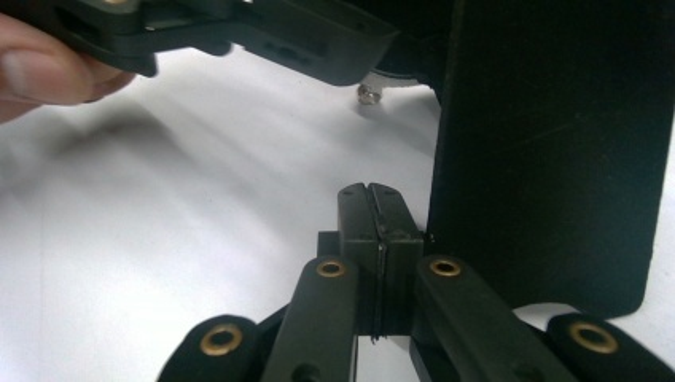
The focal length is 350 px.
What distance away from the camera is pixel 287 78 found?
189 mm

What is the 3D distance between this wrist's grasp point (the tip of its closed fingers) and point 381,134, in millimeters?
57

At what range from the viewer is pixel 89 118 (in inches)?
7.57

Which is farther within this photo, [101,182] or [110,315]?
[101,182]

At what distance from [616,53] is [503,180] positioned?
1.87 inches

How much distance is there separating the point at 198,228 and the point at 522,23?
0.132m

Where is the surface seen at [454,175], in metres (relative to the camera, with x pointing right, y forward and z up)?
(0.028, 0.081, 0.003)

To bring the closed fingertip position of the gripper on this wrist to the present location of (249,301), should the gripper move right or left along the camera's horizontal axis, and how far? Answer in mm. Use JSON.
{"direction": "left", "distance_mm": 40}

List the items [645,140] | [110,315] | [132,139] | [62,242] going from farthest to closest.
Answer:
[132,139], [62,242], [110,315], [645,140]

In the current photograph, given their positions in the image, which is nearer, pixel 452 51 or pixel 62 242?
pixel 452 51

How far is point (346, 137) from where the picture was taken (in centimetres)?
16.0

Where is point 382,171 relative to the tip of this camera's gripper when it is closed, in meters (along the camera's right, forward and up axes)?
(0.011, 0.035, 0.015)

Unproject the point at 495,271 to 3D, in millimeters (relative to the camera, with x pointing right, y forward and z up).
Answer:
(40, 87, -20)

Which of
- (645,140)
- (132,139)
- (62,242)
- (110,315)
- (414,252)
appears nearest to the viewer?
(414,252)

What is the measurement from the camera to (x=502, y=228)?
0.084 m

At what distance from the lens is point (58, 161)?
176 millimetres

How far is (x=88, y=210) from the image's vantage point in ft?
0.510

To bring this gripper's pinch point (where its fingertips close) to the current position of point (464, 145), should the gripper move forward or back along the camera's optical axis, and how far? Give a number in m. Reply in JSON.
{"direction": "back", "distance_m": 0.032}

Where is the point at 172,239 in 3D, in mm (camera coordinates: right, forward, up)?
(-67, 141, -20)

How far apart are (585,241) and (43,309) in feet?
0.609

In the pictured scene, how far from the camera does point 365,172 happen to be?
0.148 m

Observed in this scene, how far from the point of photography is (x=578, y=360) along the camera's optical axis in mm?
48

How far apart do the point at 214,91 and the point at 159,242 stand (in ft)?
0.300

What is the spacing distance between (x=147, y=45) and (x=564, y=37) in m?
0.106

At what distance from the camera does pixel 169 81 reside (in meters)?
0.202

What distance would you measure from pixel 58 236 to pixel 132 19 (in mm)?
118

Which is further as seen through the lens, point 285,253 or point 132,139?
point 132,139
